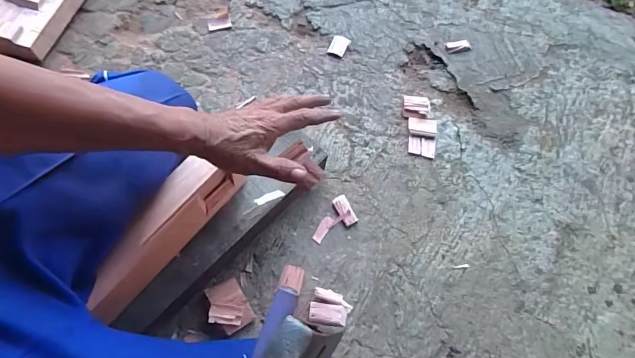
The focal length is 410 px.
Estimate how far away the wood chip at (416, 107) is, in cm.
79.9
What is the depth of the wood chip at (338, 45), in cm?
85.6
